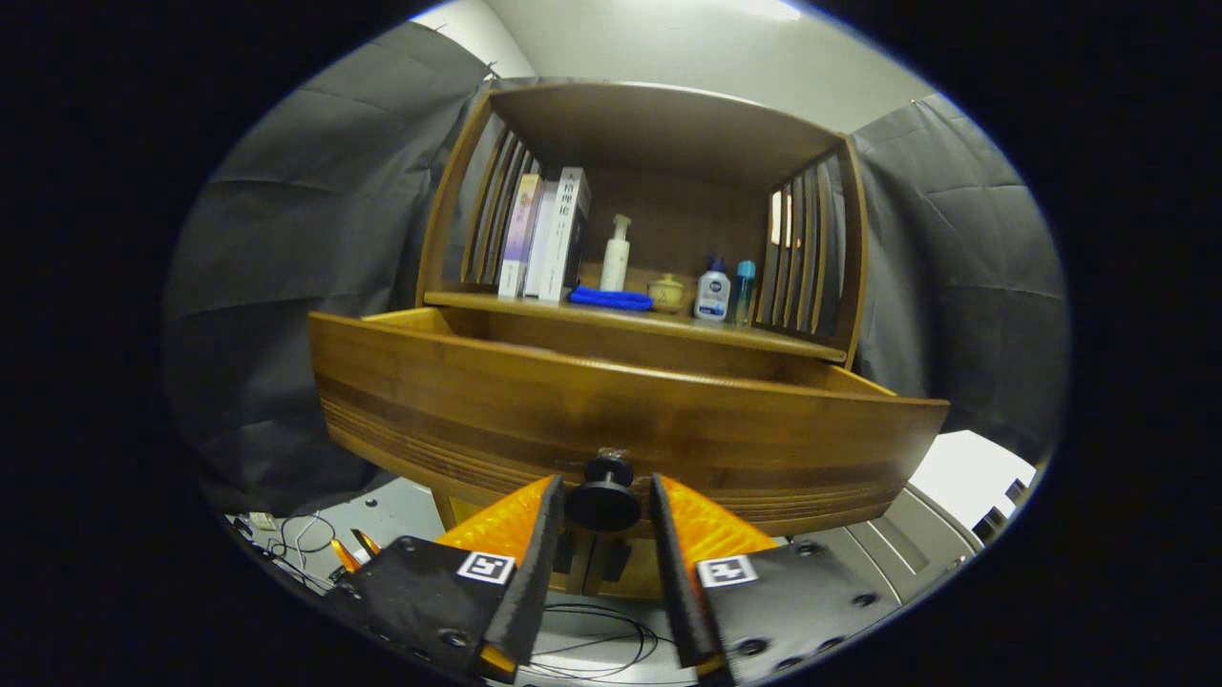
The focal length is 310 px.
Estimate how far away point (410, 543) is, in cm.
6.1
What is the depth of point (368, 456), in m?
0.178
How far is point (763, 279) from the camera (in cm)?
60.0
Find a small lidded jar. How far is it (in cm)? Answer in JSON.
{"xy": [666, 293], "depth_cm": 55.7}
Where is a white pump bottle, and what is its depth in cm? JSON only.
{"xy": [615, 254], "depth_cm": 53.7}
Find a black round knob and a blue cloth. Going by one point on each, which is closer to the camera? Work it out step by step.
Black round knob: at (603, 497), depth ≈ 13.5 cm
Blue cloth: at (611, 299), depth ≈ 49.4 cm
Compare the depths: 13.5 < 49.4
Closer to the camera: black round knob
